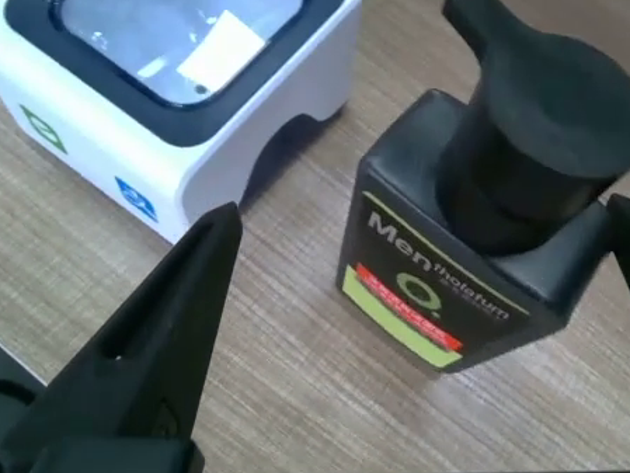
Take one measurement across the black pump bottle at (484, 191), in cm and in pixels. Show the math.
Physical size ≈ 6.6 cm
Opposite edges: (381, 136), (605, 255)
Size in the image = √((605 − 381)² + (255 − 136)²) = 254 px
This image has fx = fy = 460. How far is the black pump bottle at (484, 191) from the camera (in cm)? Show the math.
Depth = focal length × physical size / size in the image = 460 × 6.6 / 254 = 12.0 cm
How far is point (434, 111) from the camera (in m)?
0.121
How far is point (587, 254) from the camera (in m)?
0.118
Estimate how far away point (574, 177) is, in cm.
8.3
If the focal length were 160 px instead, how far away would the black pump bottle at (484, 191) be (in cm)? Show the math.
Depth = focal length × physical size / size in the image = 160 × 6.6 / 254 = 4.2 cm
